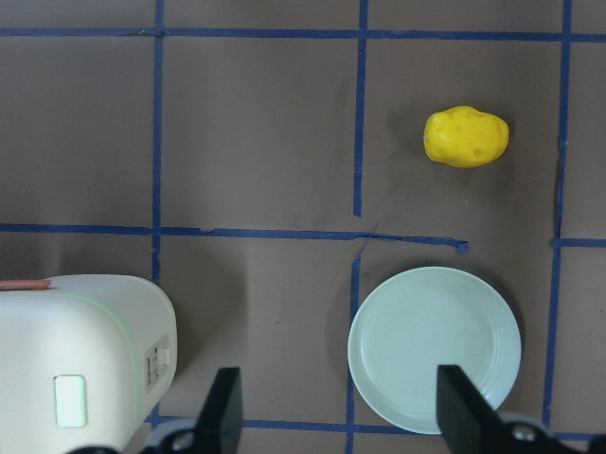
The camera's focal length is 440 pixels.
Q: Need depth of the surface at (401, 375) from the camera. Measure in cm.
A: 52.3
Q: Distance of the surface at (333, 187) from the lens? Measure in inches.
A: 20.7
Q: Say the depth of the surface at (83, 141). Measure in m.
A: 0.534
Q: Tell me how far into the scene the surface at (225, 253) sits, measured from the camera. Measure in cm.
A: 53.5
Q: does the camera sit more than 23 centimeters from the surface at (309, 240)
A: Yes
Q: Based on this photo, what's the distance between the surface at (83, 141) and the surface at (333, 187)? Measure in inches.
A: 12.2
